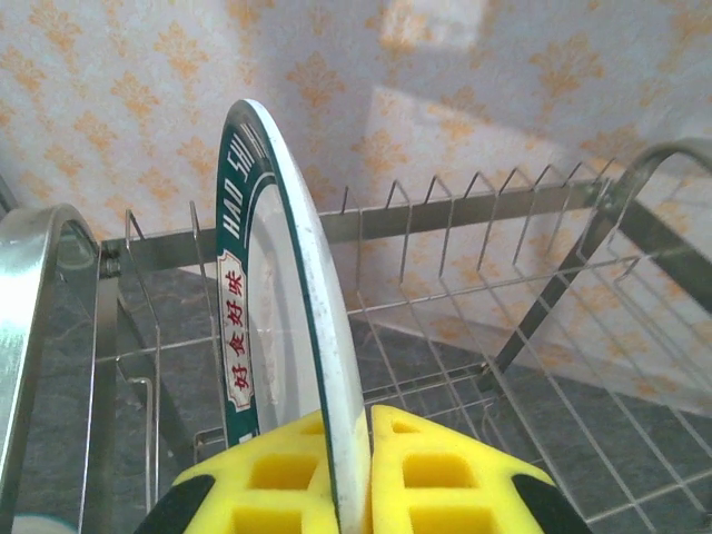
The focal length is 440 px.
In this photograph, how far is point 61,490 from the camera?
1.513ft

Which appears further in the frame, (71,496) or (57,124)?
(57,124)

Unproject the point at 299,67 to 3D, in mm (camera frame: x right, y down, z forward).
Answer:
(-58, -187, 413)

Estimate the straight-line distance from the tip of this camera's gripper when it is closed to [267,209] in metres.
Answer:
0.081

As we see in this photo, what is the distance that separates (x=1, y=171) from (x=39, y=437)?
0.399 meters

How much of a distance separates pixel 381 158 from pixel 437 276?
179mm

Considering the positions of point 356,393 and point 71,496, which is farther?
point 71,496

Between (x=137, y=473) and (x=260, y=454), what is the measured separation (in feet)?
1.685

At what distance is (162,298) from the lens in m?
0.642

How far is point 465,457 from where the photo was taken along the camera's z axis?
0.069 metres

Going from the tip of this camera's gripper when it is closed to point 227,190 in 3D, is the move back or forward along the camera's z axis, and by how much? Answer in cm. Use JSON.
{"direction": "forward", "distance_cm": 7.5}

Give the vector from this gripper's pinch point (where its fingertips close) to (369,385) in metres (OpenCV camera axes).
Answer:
(0.012, 0.129, 0.490)

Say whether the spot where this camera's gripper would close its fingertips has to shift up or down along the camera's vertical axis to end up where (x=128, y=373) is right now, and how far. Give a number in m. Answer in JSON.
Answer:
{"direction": "down", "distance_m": 0.022}

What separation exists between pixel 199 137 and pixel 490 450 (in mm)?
510

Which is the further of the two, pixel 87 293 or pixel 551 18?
pixel 551 18

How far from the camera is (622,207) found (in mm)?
336

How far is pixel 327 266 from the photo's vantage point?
0.069 metres

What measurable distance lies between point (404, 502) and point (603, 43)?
390 mm

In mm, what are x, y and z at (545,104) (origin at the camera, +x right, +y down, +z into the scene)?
(162, -139, 378)

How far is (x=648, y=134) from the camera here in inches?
14.67

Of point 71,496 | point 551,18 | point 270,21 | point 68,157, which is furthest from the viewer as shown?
point 68,157

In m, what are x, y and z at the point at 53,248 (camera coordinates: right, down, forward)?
(-0.118, -0.006, 0.166)

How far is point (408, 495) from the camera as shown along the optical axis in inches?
2.30

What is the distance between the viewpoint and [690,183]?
392mm

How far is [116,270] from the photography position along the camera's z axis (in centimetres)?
23.8

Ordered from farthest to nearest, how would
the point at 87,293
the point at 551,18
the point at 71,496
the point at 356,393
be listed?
the point at 71,496 > the point at 551,18 > the point at 87,293 > the point at 356,393

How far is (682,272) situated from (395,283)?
34.0cm
